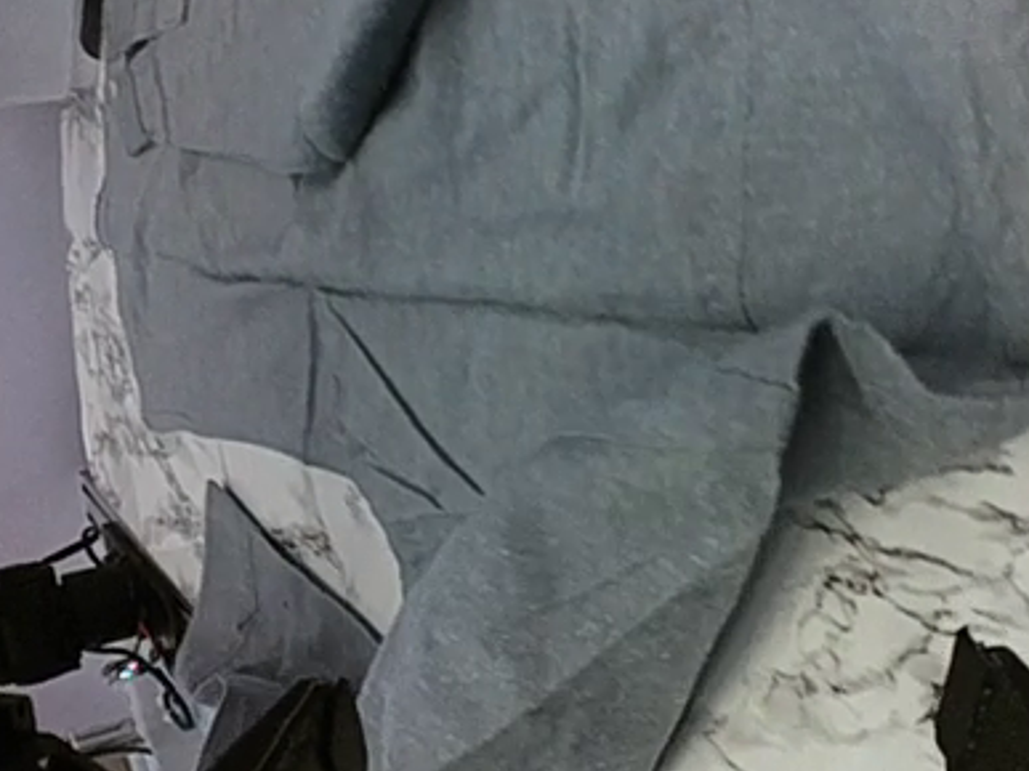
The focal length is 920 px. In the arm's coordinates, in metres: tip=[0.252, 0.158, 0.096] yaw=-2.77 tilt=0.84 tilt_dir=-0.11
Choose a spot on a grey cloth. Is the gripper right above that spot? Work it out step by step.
Grey cloth: at (639, 33)
Spot straight below the gripper: (969, 510)
Offset right in the picture ≈ -0.080 m
Offset up in the picture ≈ 0.092 m
Picture right, in the arm's axes = (cos(yaw), sin(yaw)) = (cos(-2.77), sin(-2.77)) = (-0.932, -0.363)
Picture up, in the arm's axes = (-sin(yaw), cos(yaw)) = (0.363, -0.932)
Move = offset right · picture right + offset up · picture up = -0.080 · (-0.932, -0.363) + 0.092 · (0.363, -0.932) = (0.108, -0.057) m
Target = tip + move = (0.252, 0.158) + (0.108, -0.057) = (0.360, 0.101) m
Distance to move = √(0.108² + (-0.057)²) = 0.122 m
Lined up (within 0.02 m)? 0.122 ≥ 0.02, so no
